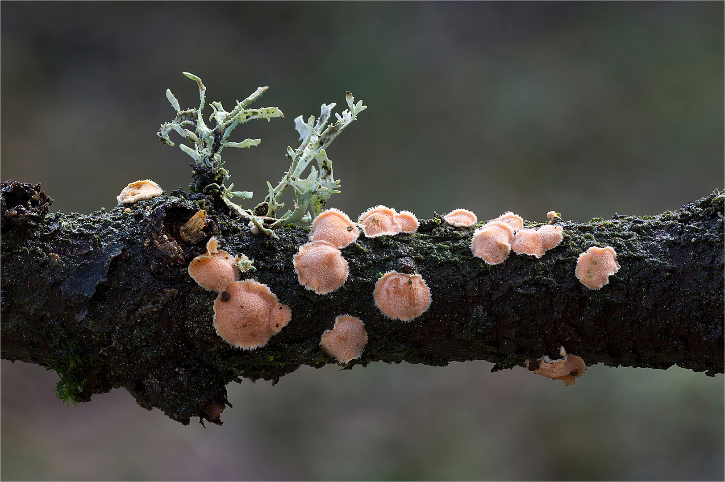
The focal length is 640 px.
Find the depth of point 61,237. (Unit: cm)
4.8 cm

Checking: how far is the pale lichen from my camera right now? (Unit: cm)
5.5 cm

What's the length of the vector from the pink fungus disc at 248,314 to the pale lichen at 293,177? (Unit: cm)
1.4 cm

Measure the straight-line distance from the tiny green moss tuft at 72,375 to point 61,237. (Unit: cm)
1.1 cm

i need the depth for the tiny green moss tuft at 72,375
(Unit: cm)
4.9 cm

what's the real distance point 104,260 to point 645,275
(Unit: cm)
3.9 cm

